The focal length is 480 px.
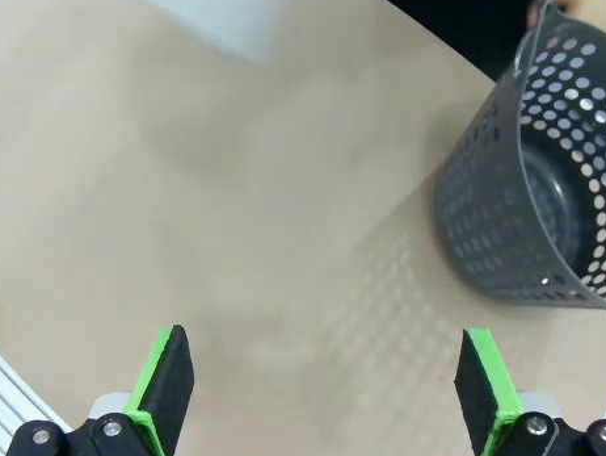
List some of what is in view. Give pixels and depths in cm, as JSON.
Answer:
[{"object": "basket", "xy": [589, 208], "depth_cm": 48.5}]

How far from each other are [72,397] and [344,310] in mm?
274

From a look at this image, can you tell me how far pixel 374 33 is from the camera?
52.8 centimetres

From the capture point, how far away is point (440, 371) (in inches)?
17.66

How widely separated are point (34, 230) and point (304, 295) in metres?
0.276

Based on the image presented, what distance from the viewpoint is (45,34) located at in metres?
0.470

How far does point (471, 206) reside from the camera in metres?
0.377

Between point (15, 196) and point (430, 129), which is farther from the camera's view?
point (430, 129)

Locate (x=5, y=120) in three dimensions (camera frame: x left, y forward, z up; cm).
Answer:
(32.7, 44.1, 11.3)

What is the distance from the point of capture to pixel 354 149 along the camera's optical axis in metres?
0.489

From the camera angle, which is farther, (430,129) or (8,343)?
(430,129)

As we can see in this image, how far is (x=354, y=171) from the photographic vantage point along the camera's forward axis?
483 millimetres

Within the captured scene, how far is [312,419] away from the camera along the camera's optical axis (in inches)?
16.59

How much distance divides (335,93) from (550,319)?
1.144 feet

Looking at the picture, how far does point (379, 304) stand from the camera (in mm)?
455

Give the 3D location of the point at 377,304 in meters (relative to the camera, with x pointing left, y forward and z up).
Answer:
(-0.072, 0.455, -0.074)

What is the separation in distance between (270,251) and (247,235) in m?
0.027
